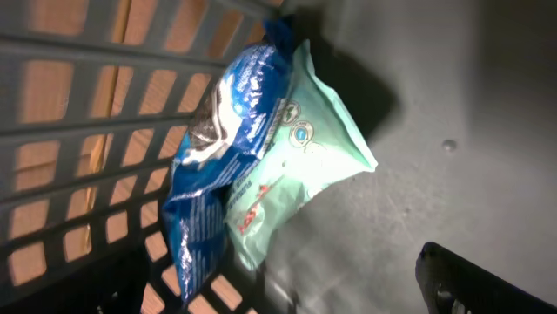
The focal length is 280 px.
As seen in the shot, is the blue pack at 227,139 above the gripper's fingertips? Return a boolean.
true
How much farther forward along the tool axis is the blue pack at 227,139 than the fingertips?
about 6.6 cm
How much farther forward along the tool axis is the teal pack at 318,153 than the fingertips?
about 5.6 cm
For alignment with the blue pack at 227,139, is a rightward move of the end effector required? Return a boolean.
false
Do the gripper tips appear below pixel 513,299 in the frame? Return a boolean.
false
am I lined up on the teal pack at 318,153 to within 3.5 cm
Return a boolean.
true
